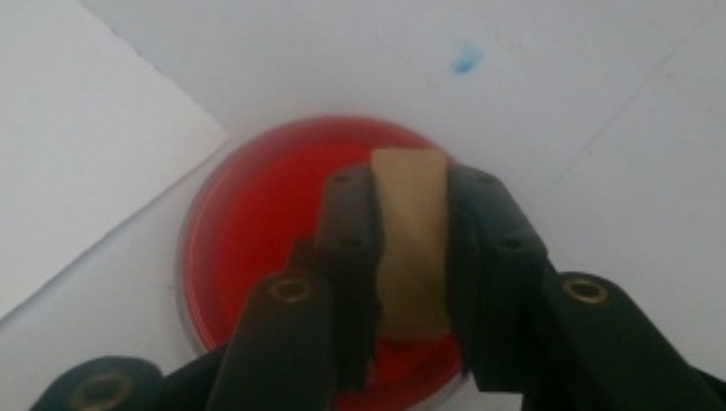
Prompt: Estimate the camera's range to the red dish located at (x=256, y=231). Report lengths in cm. Leave out the unit.
Response: 12.9

Prompt: If you measured straight from the point at (x=397, y=174) to the red dish located at (x=256, y=231) with a ruler, what would you get, in cm? Leave out the unit.
Response: 4.6

Prompt: Guess how far the tan block located at (x=409, y=236) is from the lens. Report lengths in cm. Leave out the unit.
Response: 9.5

